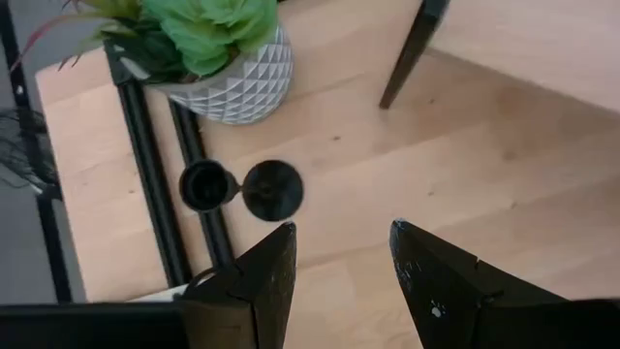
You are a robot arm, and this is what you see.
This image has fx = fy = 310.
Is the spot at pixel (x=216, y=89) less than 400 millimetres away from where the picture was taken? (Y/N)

Y

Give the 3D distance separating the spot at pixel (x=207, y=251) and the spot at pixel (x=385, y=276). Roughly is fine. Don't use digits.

One hundred ninety-six millimetres

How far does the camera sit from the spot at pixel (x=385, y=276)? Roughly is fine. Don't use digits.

Three hundred thirty-five millimetres

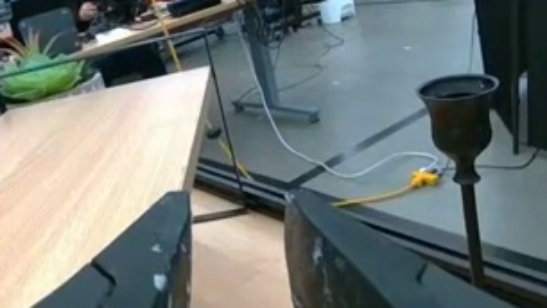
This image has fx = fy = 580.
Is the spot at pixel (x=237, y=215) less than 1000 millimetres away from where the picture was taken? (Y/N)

Y

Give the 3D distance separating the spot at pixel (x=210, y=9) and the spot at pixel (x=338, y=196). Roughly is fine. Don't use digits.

One thousand one hundred nine millimetres

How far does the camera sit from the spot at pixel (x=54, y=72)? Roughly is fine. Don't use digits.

Six hundred thirty-eight millimetres

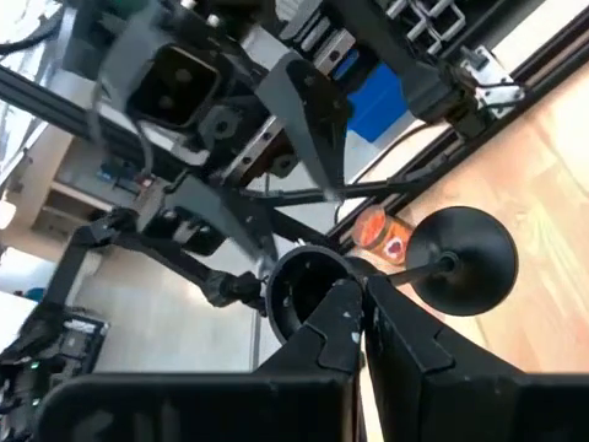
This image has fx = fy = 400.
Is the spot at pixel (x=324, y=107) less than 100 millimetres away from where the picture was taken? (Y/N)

N

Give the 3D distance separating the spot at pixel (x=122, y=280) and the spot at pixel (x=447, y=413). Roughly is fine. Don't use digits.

Six thousand five hundred eighty-six millimetres

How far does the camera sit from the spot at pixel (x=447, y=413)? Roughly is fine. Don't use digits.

Forty-eight millimetres

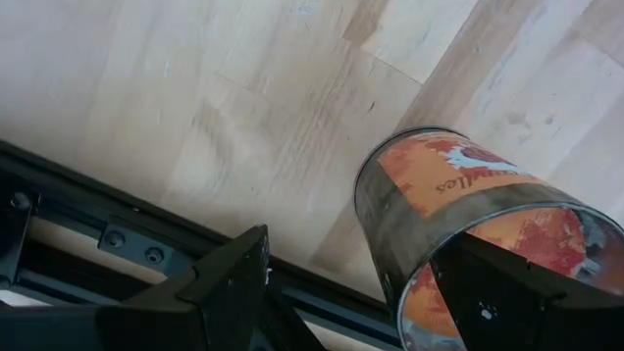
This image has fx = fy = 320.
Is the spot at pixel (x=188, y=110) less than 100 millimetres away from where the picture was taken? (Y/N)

N

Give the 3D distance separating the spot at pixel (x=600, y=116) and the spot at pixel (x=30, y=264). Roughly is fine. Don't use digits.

Three hundred twenty-three millimetres

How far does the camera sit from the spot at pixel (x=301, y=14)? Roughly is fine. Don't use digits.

One hundred forty-five millimetres

